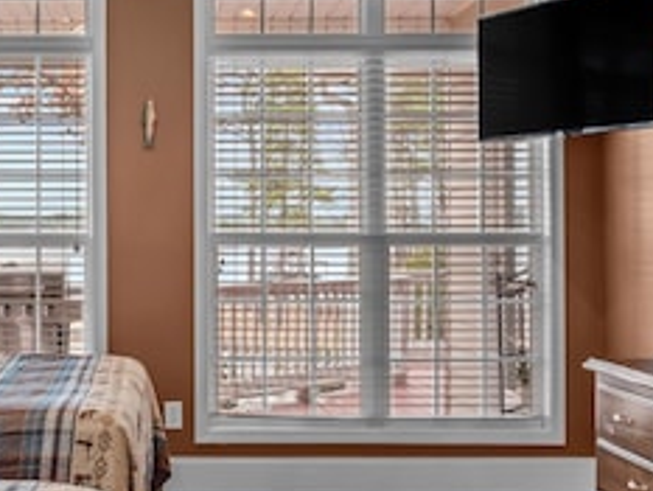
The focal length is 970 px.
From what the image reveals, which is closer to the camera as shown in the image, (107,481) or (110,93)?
(107,481)

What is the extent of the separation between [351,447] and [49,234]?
5.79ft

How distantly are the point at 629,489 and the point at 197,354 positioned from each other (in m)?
1.94

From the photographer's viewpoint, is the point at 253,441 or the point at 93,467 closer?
the point at 93,467

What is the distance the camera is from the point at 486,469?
485 centimetres

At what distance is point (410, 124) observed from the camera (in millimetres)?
4827

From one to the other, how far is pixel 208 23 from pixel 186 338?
1513 millimetres

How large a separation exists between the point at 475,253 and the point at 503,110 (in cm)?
78

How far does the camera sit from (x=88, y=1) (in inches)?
178

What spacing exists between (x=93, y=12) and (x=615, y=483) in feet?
9.74

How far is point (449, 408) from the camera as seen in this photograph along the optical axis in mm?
4870

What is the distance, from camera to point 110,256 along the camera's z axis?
454 cm

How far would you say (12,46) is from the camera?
14.6ft

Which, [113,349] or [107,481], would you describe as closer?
[107,481]

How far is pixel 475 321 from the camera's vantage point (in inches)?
193

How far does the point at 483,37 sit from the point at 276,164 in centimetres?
109

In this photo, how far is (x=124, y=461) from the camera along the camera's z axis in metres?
2.72

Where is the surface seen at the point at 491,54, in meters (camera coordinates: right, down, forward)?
(0.70, -0.85, 4.49)

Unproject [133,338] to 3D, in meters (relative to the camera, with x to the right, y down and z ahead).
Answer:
(-0.93, 0.44, 4.57)

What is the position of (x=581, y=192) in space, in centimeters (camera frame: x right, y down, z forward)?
(117, -26, 493)

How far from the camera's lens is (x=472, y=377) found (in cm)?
489
